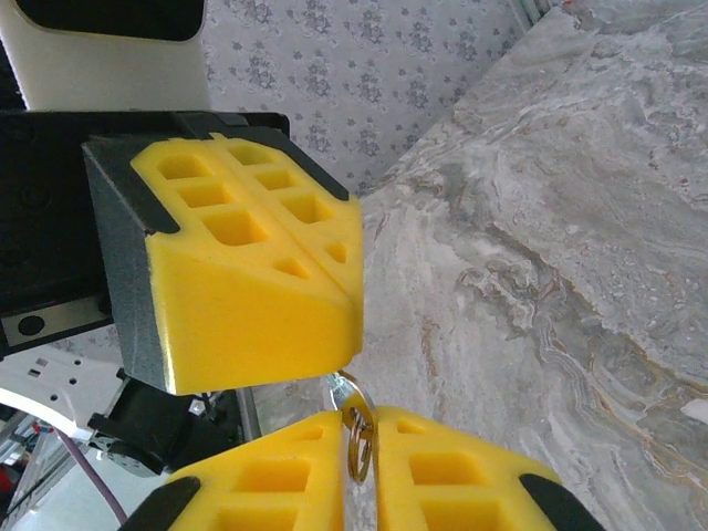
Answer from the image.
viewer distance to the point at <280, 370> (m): 0.082
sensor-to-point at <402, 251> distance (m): 0.519
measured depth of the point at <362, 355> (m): 0.448
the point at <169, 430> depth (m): 0.409
